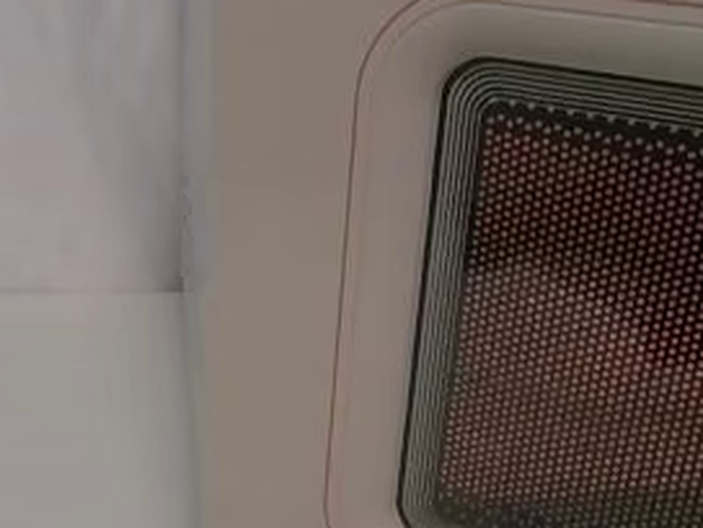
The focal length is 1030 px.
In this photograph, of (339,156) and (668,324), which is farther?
(339,156)

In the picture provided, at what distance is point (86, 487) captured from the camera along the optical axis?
389 mm

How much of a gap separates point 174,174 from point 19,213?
0.087m

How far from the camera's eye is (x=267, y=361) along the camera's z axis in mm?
264

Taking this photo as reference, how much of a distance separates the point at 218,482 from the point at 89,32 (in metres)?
0.305

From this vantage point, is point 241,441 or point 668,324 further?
point 241,441

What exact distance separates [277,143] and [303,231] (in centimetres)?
2.3

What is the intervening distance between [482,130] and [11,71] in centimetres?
36.0

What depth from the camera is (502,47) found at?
20.6 centimetres

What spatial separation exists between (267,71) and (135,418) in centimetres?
24.6

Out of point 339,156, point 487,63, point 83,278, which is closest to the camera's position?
point 487,63

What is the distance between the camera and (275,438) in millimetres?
273

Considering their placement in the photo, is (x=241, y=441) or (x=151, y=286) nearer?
(x=241, y=441)

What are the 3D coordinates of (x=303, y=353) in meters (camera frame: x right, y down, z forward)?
(-0.013, 0.023, 0.263)

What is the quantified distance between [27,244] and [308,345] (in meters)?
0.336

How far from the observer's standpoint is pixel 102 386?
46.3cm

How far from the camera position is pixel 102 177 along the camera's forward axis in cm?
54.4

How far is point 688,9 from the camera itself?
0.183 m

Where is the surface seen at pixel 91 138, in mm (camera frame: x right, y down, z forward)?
(-138, -67, 533)

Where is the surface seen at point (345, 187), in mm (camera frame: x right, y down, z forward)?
(-2, -18, 248)

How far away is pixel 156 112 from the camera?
0.535m

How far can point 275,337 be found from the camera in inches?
10.30

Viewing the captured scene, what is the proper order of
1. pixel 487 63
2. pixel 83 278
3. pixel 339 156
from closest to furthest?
1. pixel 487 63
2. pixel 339 156
3. pixel 83 278
